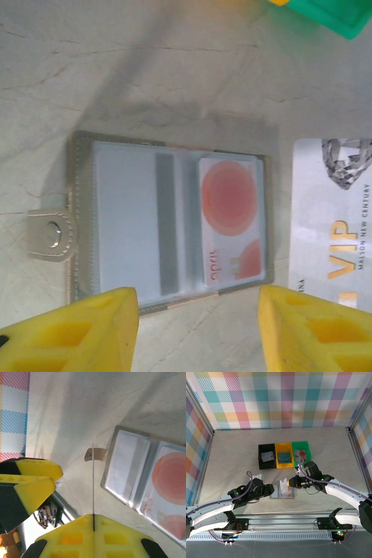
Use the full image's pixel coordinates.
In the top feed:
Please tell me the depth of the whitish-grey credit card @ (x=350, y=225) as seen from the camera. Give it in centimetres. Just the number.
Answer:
13.3
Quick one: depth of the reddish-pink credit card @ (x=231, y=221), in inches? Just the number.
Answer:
8.5
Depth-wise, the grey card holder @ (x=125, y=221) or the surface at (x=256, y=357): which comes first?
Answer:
grey card holder @ (x=125, y=221)
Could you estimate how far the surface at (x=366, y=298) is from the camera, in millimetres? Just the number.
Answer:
137
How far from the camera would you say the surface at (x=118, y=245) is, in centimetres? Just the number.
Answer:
16.9
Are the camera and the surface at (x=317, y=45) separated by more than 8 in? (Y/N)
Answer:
Y
